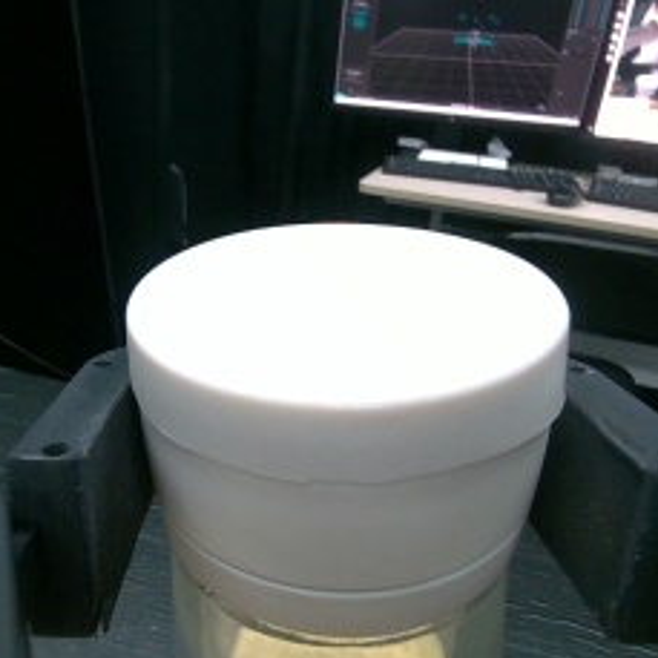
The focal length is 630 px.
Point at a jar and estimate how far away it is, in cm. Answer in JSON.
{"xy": [346, 432], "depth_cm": 6.3}
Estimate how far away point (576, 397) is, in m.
0.084
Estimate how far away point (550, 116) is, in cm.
157.5
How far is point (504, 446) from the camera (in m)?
0.069
